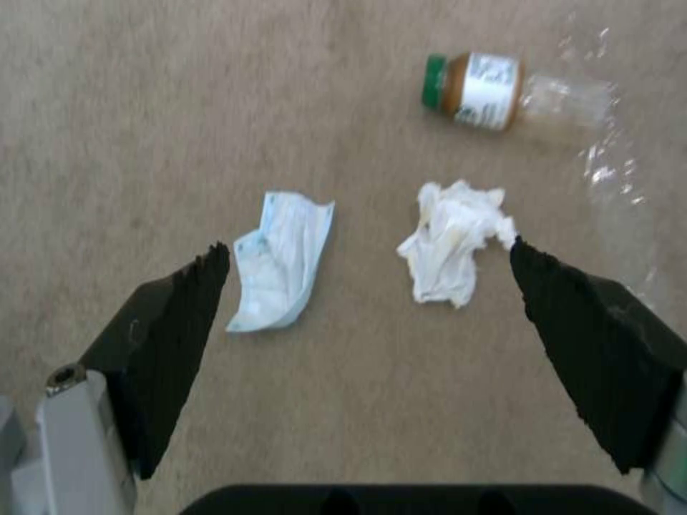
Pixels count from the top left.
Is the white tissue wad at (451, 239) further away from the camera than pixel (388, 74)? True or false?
false
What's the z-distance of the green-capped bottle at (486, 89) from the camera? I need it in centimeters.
about 31.2 cm
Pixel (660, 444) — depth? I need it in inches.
about 3.0 in
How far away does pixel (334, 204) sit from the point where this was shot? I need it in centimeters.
about 35.9 cm
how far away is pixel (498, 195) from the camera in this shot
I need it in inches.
about 13.2 in
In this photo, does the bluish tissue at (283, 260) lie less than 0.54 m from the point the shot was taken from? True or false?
true
